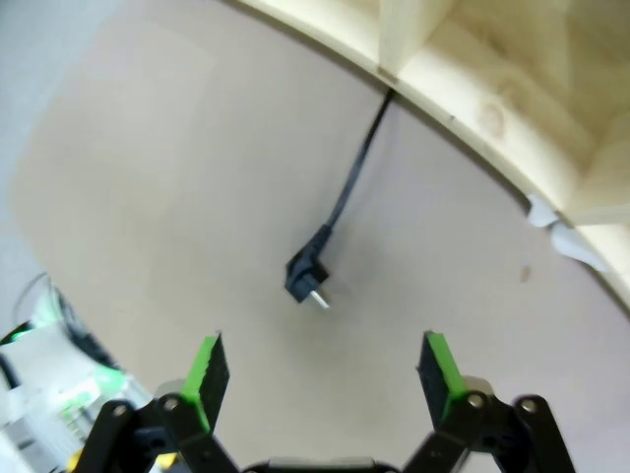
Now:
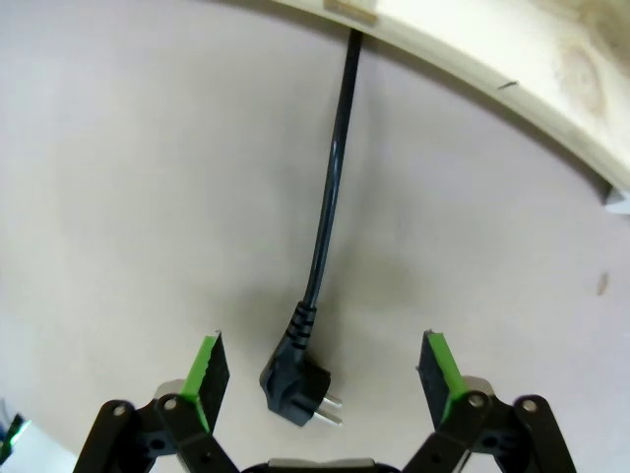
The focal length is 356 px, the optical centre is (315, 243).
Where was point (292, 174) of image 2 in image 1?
[338, 156]
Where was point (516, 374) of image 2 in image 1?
[454, 324]
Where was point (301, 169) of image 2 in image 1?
[343, 155]
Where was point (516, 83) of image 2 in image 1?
[454, 117]
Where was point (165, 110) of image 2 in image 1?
[276, 105]
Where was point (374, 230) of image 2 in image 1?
[375, 196]
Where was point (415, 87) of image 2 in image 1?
[414, 126]
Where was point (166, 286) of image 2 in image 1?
[242, 203]
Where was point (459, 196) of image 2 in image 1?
[428, 189]
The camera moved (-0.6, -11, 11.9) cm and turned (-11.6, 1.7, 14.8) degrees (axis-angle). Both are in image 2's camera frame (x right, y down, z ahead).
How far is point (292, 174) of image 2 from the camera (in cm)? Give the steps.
Same point in image 1: (338, 156)
Lens distortion: small
Corrected for the turn = (338, 156) rotated by (11.6, -1.7, -14.8) degrees = (294, 73)
Disparity in y = 73 - 174 = -101 px
Pixels from centre = 73 - 243 = -170 px
Depth = (focal length * move down - pixels from centre * move ahead) / disparity = (356 * (-11) - (-170) * 11.9) / (-101) = (-3916 - (-2023)) / (-101) = -1893 / (-101) = 18.7 cm
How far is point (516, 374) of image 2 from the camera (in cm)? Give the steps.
Same point in image 1: (454, 324)
Lens distortion: too large to triangulate
Depth by eye: about 19.9 cm
